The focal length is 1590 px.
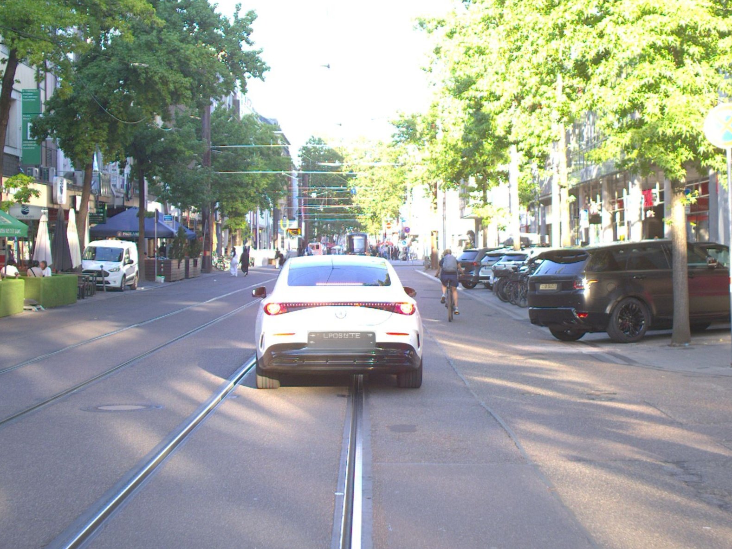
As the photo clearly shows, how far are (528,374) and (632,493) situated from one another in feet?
32.0

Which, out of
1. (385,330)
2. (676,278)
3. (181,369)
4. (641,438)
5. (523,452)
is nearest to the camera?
(523,452)

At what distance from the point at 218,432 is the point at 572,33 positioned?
14.5 m

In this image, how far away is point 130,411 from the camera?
49.8 ft

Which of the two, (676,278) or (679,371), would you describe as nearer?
(679,371)

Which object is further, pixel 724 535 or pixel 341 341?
pixel 341 341

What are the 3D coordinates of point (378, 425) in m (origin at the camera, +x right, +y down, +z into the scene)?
(0.11, 1.31, 13.92)

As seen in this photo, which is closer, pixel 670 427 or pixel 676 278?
pixel 670 427

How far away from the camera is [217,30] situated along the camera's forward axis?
190 feet

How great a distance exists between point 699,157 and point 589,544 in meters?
17.8

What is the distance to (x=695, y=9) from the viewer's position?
82.2 ft

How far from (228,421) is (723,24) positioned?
524 inches

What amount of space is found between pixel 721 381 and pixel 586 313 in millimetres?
7694

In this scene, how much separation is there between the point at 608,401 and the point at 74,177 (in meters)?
47.9

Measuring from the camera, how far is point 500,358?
23.0 metres

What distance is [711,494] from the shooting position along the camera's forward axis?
10202 millimetres

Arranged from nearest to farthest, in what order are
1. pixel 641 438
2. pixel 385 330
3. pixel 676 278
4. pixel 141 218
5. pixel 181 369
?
1. pixel 641 438
2. pixel 385 330
3. pixel 181 369
4. pixel 676 278
5. pixel 141 218

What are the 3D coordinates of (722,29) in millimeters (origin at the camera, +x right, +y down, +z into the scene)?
(5477, -3747, 24458)

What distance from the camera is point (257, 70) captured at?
56517 millimetres

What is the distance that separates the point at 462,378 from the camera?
1916 cm

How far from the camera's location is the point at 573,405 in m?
15.8

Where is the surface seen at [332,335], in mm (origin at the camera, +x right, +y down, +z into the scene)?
(-340, 625, 16287)

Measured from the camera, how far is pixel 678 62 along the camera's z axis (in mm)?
25510
